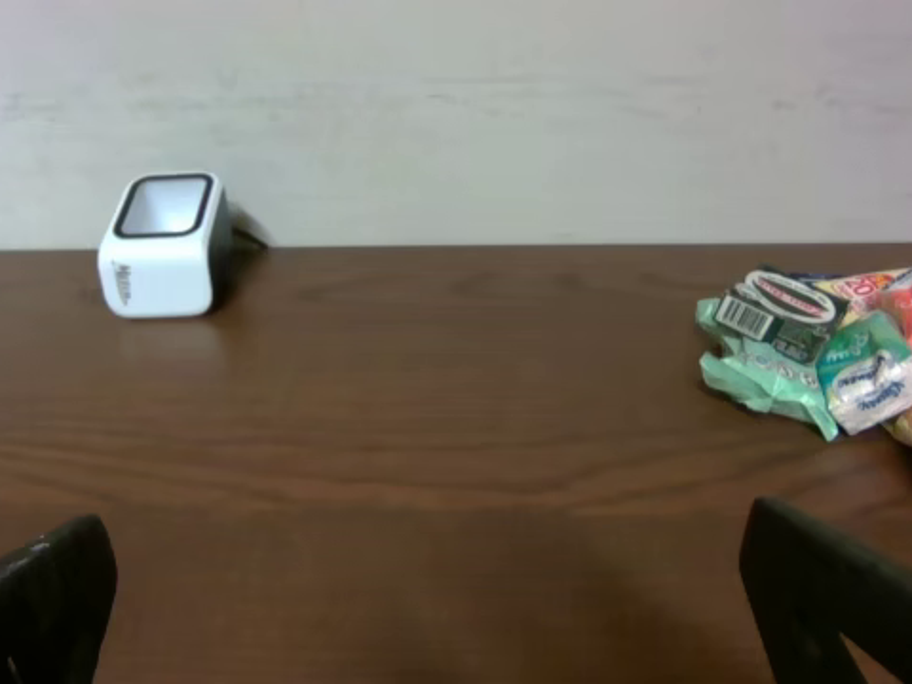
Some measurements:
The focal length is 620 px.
Question: The packet located at [768, 382] — how far ahead of the fingertips along the approach axis?
Answer: 25.4 cm.

Question: Compared with the jaws, is the packet located at [768, 382] on the left or the right?
Answer: Right.

